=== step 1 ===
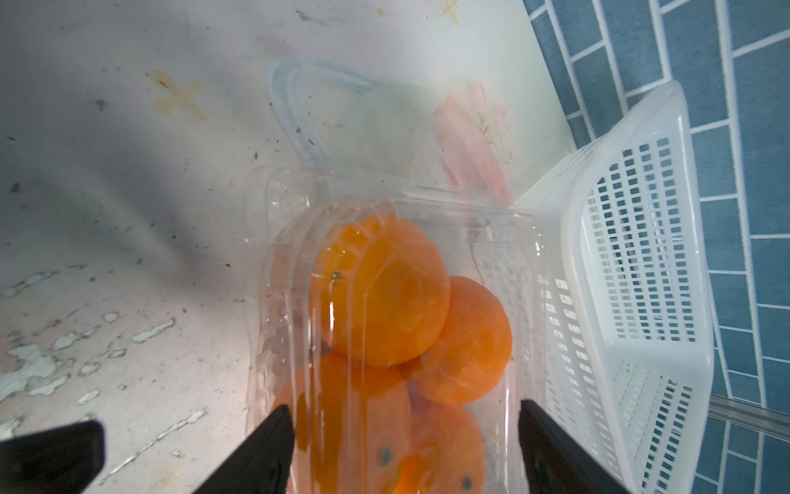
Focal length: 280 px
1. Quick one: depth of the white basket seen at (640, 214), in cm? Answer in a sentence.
The depth is 34.1 cm.
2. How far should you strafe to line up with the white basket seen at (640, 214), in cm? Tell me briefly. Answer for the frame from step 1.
Looks like 29.7 cm right.
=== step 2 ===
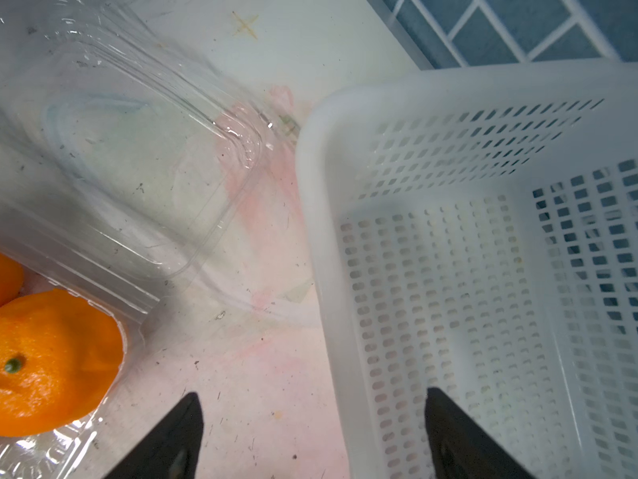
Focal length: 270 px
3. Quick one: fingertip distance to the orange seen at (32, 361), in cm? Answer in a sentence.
It's 15.2 cm.
